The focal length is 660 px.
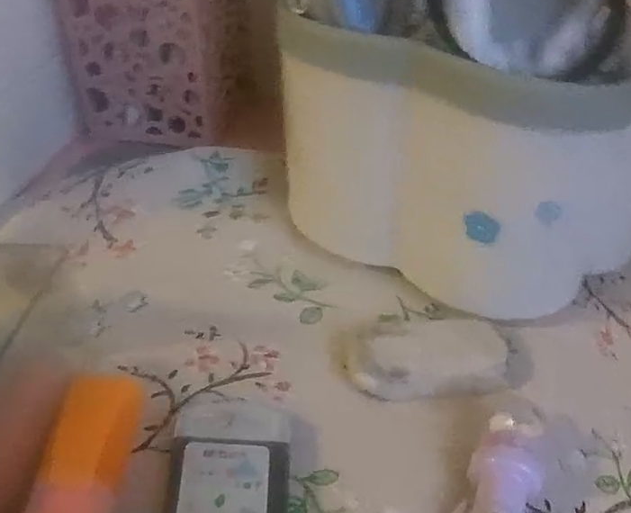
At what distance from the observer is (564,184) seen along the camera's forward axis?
0.614 ft

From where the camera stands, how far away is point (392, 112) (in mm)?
199

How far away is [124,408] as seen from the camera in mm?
178

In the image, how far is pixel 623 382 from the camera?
8.12 inches

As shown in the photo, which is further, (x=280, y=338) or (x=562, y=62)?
(x=280, y=338)

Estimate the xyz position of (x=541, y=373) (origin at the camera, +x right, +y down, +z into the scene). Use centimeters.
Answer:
(7.4, 3.5, 20.7)

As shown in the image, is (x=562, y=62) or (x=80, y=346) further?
(x=80, y=346)

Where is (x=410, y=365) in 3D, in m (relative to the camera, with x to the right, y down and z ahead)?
(0.028, 0.032, 0.197)

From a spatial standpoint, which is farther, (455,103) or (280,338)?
(280,338)

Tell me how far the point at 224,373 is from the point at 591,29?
0.514ft

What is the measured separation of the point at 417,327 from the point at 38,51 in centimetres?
20.8

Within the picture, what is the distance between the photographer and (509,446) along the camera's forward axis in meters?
0.165

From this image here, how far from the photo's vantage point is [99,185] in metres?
0.261

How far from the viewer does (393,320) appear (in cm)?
22.5

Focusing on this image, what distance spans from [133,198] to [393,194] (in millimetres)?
108

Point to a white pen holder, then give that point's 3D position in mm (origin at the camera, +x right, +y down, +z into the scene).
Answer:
[469,175], at (45, -25, 193)

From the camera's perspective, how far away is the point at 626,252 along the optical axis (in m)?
0.241

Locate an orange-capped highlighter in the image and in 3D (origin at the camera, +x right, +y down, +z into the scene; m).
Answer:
[82,489], at (-0.059, 0.058, 0.156)

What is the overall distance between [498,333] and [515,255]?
3.1 cm

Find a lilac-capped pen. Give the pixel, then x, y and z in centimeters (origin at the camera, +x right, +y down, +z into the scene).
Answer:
(500,508), at (4.7, 6.0, 15.3)
